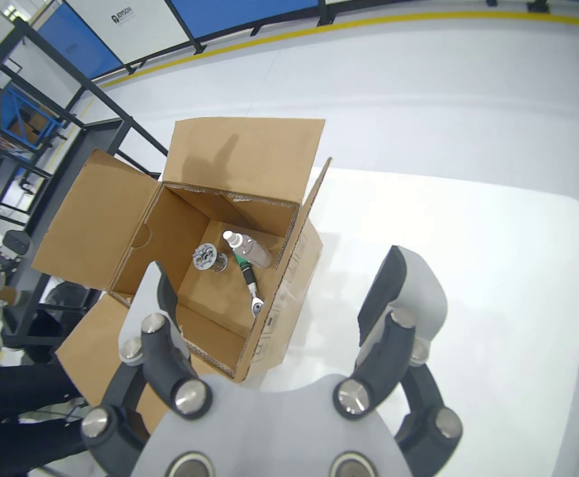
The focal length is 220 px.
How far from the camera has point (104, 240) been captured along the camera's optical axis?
0.379 metres

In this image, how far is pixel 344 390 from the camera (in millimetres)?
59

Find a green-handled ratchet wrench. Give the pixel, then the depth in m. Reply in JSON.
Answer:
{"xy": [248, 282], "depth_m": 0.439}

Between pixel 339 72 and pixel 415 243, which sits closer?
pixel 415 243

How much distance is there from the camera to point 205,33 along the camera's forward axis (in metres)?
2.221

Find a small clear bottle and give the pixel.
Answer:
[248, 249]

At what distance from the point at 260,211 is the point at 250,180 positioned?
5.7 cm

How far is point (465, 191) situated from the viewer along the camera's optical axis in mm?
369

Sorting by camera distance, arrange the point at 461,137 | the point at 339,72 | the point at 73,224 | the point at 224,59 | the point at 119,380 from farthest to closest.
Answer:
the point at 224,59 → the point at 339,72 → the point at 461,137 → the point at 73,224 → the point at 119,380

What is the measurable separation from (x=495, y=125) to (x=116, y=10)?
3.635 metres

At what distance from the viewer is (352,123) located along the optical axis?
1346mm

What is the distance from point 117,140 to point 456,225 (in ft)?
3.168

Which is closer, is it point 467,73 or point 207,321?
point 207,321

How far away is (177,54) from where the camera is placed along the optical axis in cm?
262.7

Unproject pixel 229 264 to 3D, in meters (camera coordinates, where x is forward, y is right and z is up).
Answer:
(0.489, -0.120, -0.075)

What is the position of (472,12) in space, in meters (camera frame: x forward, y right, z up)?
(1.317, 1.343, 1.553)

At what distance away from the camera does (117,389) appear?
6.4cm

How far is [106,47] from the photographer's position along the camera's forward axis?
2.651 metres

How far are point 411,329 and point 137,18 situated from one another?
3.586 metres
